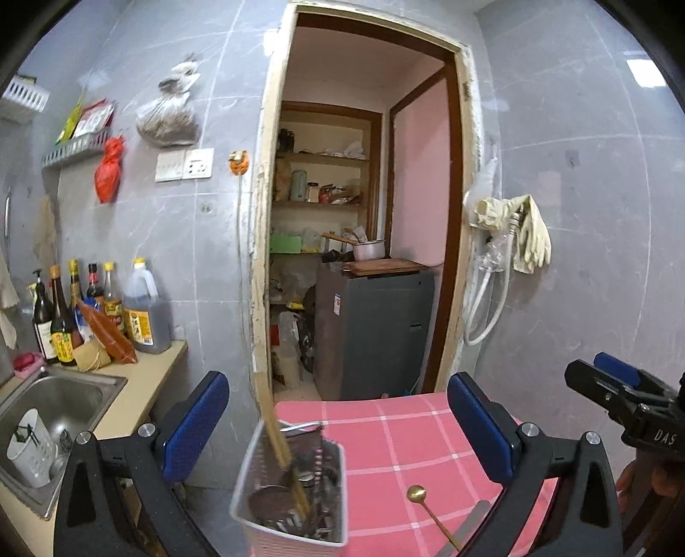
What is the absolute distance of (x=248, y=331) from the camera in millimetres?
736

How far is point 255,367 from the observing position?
2.545 ft

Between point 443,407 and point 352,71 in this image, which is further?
point 352,71

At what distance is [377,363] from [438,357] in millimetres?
366

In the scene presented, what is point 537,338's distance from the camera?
2.217ft

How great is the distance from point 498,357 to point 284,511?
0.96 meters

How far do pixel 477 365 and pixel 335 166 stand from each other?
177.6cm

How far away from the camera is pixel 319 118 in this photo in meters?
1.74

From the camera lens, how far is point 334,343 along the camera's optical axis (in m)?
1.34

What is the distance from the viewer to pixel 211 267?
662mm

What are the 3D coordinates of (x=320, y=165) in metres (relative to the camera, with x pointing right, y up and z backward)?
(-0.150, 1.065, -1.922)

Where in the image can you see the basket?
(257, 536)

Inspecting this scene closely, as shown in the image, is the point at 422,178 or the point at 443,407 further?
the point at 422,178

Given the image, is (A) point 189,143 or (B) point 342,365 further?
(B) point 342,365

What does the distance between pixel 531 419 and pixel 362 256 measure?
3.916 feet

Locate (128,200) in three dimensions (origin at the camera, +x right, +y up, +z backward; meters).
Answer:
(-0.602, 0.282, -0.540)

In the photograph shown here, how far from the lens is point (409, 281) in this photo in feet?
4.12

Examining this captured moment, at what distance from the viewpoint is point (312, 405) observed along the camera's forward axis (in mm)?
483
